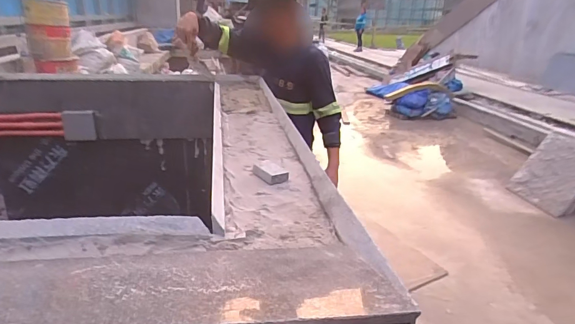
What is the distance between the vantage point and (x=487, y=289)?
224.6cm

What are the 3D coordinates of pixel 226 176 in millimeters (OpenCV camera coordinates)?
(-123, 28, 765)

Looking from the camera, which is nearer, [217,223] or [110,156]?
[217,223]

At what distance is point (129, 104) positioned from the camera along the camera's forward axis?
155.6 centimetres

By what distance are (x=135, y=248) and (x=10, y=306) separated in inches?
7.32

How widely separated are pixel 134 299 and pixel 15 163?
1601 millimetres

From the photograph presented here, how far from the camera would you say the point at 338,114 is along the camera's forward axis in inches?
67.65

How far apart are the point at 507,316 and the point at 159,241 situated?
210.7cm

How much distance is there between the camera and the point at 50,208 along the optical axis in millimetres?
1691

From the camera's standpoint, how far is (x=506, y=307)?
2.11 m

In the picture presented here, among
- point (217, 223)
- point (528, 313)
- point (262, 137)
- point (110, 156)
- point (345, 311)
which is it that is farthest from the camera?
point (528, 313)

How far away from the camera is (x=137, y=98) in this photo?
1.55 m

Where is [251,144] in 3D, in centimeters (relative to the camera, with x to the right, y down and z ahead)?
(-9.1, -4.4, 95.3)

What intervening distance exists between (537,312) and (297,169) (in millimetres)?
1968

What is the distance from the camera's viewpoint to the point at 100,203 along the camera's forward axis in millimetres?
1739

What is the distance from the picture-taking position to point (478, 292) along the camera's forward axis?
221.8cm

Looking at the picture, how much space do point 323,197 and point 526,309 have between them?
2.00 meters

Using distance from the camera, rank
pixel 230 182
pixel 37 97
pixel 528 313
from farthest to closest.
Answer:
pixel 528 313
pixel 37 97
pixel 230 182

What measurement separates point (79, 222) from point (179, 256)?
6.18 inches

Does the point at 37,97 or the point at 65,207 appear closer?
the point at 37,97

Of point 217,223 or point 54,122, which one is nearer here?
point 217,223

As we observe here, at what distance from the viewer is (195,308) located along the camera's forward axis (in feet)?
1.11

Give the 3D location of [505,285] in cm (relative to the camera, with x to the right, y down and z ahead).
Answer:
(127.0, 72.3, 230.1)
